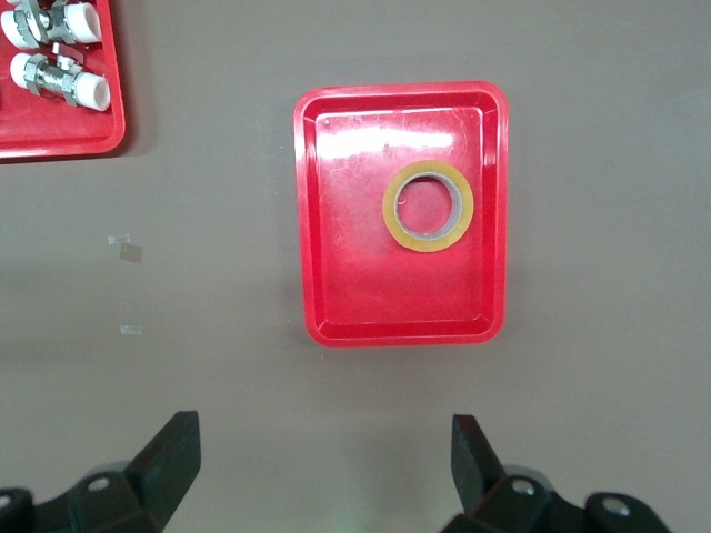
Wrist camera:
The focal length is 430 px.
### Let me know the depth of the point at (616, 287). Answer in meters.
0.583

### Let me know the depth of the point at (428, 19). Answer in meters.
0.531

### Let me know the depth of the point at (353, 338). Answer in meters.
0.576

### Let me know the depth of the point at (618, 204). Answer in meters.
0.564

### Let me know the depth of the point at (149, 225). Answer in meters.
0.587

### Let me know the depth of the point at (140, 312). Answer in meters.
0.609

